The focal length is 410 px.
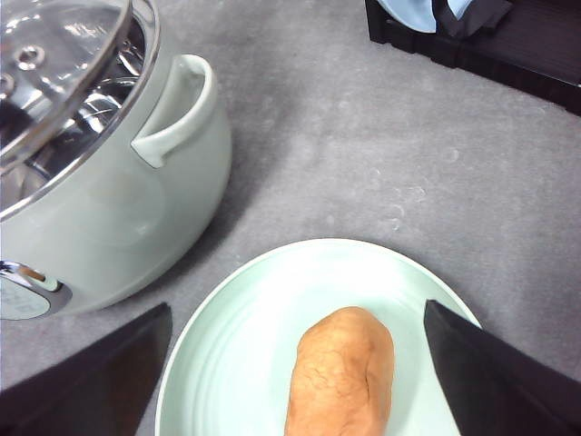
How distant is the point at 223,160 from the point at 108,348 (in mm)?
234

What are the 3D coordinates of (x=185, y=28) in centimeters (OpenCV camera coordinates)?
(-13.6, -22.7, 49.7)

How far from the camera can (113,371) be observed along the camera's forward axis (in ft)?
0.294

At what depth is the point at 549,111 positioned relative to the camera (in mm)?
314

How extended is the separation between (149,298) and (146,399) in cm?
23.1

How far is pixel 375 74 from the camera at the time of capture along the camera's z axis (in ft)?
1.248

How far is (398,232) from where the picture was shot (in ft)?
0.975

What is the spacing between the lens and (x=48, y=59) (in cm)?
35.6

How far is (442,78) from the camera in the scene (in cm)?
35.7

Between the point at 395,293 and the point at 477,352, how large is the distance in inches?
6.93

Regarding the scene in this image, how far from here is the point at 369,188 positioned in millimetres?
321

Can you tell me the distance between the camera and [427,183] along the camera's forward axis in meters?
0.311

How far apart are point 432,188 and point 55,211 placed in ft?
0.809

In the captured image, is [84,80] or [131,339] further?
[84,80]

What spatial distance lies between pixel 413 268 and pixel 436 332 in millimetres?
144

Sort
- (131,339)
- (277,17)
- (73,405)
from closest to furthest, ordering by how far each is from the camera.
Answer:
1. (73,405)
2. (131,339)
3. (277,17)

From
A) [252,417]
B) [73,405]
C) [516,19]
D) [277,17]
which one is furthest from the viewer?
[277,17]

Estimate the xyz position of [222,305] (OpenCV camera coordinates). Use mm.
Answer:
(-52, 61, 282)

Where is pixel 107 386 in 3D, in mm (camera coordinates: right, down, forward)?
(-41, 36, 88)

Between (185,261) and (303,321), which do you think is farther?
(185,261)

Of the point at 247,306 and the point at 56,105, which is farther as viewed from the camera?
the point at 247,306

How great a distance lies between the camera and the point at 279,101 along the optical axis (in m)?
0.395

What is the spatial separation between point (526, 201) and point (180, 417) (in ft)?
0.882
